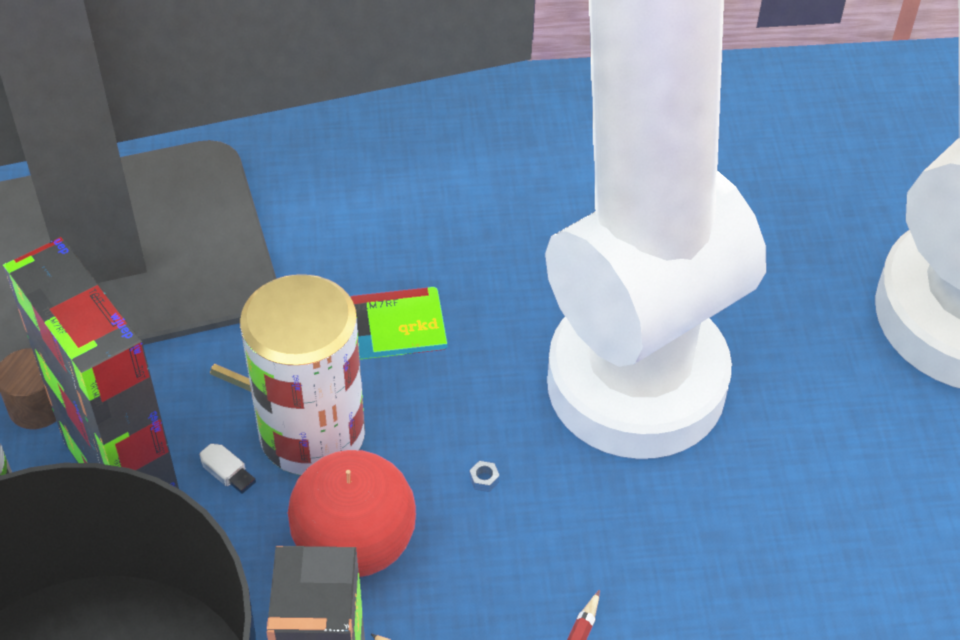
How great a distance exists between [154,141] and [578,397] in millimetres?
394

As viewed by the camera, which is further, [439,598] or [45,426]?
[45,426]

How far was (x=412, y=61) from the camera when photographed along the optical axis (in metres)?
1.022

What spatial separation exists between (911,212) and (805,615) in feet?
0.833

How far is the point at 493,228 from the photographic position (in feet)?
3.615

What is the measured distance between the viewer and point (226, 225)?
3.566 feet

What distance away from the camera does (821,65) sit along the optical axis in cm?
121.2

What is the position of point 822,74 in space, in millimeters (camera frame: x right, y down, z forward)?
(263, -189, 1206)

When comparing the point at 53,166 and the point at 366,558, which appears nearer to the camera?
the point at 366,558

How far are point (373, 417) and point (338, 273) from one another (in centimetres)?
12.4

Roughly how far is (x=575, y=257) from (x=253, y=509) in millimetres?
252

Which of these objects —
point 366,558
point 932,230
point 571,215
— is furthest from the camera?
point 571,215

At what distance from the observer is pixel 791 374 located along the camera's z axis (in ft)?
3.364

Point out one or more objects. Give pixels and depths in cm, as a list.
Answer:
- cylinder (25,391): 96.3 cm
- can (303,370): 88.2 cm

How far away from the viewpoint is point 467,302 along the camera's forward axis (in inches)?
41.71

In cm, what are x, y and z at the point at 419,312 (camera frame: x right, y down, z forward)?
(-4.1, -0.5, 105.2)

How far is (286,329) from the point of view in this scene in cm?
88.8

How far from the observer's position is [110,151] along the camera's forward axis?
0.967 m
